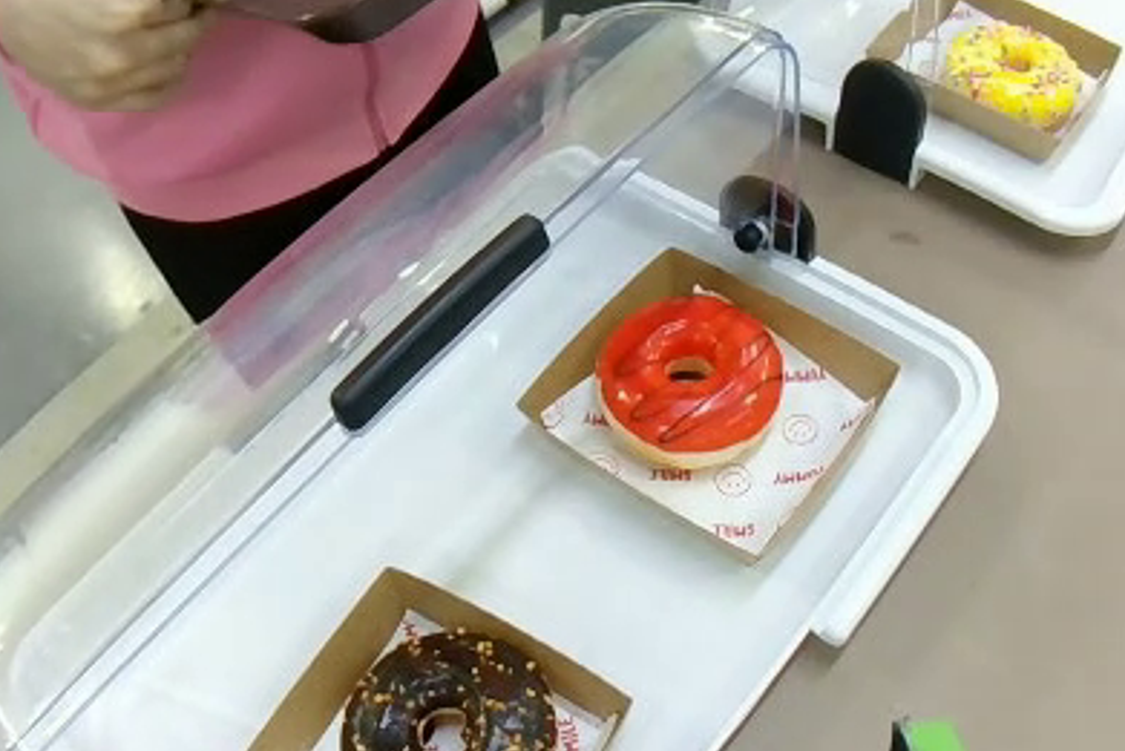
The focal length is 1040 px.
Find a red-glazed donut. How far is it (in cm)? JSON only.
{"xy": [689, 369], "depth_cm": 51.0}
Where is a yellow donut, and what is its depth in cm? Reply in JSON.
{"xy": [1011, 67], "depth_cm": 61.0}
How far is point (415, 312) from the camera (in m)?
0.322
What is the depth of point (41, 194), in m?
2.110
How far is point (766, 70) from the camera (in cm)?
43.5
